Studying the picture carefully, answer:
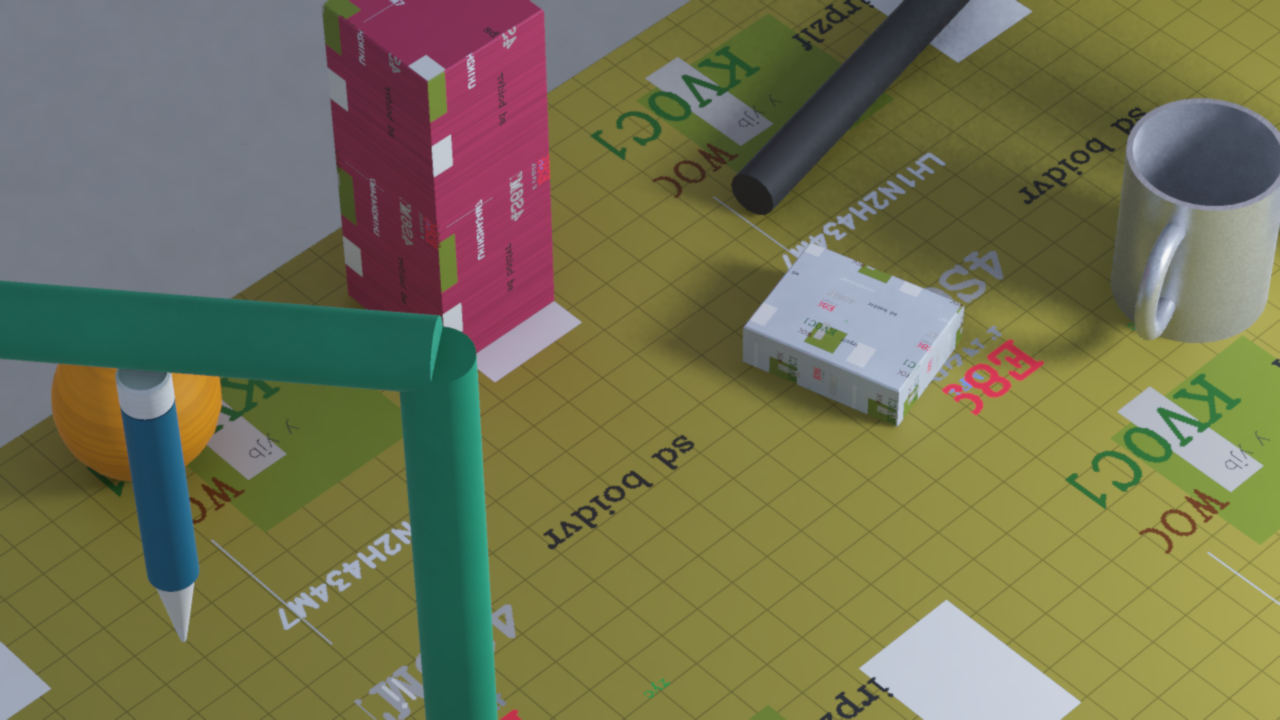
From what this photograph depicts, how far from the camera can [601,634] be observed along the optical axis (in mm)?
1697

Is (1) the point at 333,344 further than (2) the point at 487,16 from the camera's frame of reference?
No

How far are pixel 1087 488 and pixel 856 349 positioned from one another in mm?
126

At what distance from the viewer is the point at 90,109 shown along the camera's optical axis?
115.46 inches

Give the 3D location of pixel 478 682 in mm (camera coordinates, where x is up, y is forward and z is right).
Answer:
(-109, 1288, -55)

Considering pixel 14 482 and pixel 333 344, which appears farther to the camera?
pixel 14 482

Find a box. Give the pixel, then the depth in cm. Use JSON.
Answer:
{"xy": [853, 334], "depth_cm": 178.6}

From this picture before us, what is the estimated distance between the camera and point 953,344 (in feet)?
5.934

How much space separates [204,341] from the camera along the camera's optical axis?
117.8 cm

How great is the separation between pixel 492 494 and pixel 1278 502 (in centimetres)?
36.0

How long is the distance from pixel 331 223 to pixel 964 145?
1015 mm

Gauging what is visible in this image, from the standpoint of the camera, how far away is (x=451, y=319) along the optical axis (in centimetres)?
178.2

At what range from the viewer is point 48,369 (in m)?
2.746

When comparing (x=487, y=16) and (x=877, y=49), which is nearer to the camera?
(x=487, y=16)

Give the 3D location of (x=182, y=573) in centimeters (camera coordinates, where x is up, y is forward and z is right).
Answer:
(-7.0, 125.7, -15.1)

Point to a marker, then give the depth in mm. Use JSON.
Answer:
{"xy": [160, 488], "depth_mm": 1224}

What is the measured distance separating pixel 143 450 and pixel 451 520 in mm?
101

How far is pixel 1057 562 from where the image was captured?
67.85 inches

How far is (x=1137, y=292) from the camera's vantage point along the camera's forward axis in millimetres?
1810
